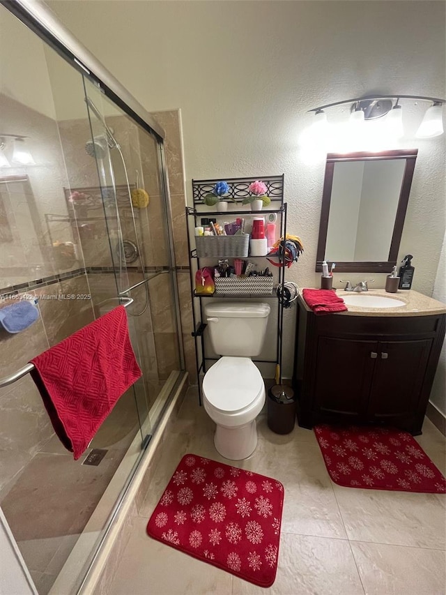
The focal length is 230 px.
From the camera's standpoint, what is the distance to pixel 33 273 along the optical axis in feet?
4.23

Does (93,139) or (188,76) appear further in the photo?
(188,76)

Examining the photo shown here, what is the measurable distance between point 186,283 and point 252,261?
0.51 m

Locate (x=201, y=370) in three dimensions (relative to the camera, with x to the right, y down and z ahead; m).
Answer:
(-0.18, 0.61, 1.95)

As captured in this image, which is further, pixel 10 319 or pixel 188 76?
pixel 188 76

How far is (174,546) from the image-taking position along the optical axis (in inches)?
39.8

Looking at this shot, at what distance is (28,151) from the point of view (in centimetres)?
128

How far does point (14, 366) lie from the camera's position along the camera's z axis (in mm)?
1208

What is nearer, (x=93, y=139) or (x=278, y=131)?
(x=93, y=139)

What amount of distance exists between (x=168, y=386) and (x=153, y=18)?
232 cm

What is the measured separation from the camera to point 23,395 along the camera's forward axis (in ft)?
4.23

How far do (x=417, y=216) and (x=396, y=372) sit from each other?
3.26ft

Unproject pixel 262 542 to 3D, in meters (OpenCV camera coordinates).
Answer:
(0.17, 1.06, 1.02)

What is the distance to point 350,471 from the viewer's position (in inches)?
50.6

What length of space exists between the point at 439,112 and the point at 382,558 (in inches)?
86.0

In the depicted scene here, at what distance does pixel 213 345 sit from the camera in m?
1.63

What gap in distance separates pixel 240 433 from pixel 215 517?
374 mm

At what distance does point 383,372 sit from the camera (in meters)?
1.38

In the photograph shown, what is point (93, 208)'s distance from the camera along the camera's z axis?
4.76ft

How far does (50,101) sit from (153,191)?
74 cm

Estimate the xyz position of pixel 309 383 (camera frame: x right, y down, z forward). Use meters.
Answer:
(0.54, 0.54, 1.47)
